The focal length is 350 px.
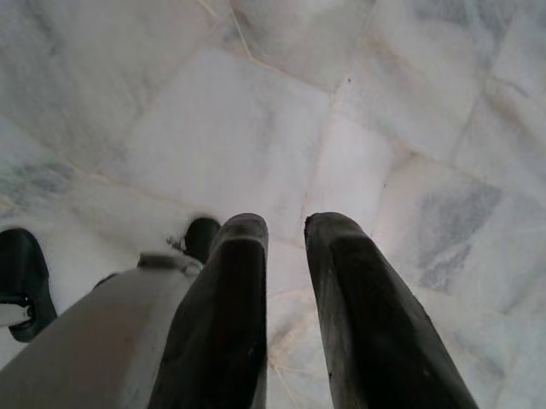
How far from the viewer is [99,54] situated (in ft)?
1.969

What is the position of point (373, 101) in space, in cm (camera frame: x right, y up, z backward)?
(20.0, 19.3, -67.5)

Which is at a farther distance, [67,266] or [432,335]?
[67,266]

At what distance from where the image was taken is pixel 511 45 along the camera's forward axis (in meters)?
0.721

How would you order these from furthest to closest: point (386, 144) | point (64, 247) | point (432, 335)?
point (386, 144)
point (64, 247)
point (432, 335)

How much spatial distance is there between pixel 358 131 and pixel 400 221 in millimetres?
199

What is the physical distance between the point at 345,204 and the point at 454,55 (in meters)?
0.381

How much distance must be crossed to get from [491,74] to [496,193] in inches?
9.85

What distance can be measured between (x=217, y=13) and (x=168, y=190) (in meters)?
0.334

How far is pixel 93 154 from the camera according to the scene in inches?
23.72

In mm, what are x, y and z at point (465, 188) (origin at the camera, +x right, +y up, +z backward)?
(405, 25, -716)

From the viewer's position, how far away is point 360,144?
0.674 metres

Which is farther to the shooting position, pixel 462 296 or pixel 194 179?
pixel 462 296

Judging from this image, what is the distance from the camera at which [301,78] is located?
2.136ft

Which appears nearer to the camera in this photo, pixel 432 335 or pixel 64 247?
pixel 432 335

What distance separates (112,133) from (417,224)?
0.608 metres

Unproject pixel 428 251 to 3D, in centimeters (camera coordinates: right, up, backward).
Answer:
(32.5, -10.6, -70.8)

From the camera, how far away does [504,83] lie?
28.42 inches

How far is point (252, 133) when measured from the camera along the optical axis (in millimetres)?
640

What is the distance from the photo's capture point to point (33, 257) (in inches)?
22.93

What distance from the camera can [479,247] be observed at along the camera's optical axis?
28.71 inches

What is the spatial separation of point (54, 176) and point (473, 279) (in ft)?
2.762

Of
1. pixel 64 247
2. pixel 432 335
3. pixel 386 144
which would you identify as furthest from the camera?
pixel 386 144
